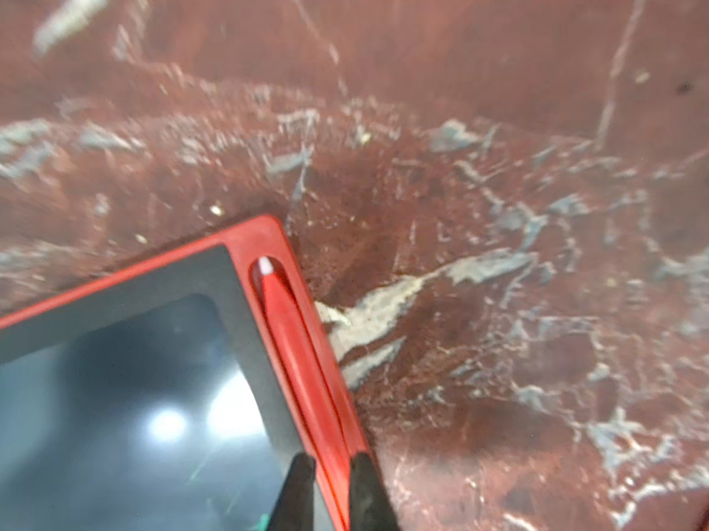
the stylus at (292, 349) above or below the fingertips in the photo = above
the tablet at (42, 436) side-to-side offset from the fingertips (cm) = 8.7 to the left
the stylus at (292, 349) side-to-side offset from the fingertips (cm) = 1.1 to the left
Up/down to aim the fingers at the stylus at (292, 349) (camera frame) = up
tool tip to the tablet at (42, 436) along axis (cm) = 2.2
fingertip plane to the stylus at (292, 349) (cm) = 2.3
